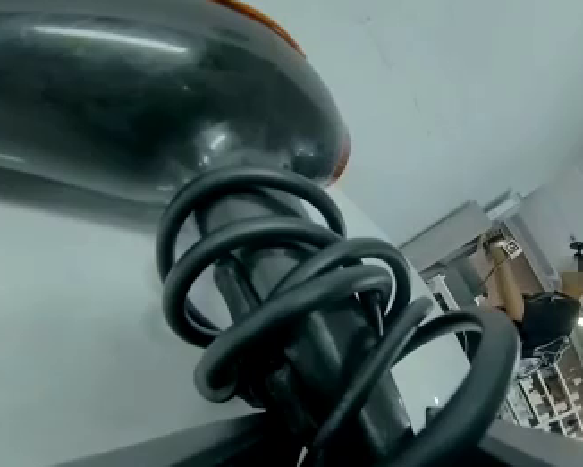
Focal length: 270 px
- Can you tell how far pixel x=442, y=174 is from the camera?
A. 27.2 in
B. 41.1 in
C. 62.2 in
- A
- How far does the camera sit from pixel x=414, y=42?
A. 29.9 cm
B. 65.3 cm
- A
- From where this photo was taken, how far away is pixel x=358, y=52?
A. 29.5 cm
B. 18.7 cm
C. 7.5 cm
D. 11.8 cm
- A
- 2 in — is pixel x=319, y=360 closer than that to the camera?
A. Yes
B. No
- B
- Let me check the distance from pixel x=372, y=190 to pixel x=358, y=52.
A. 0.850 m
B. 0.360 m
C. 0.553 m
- B
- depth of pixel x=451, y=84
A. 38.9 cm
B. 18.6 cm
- A
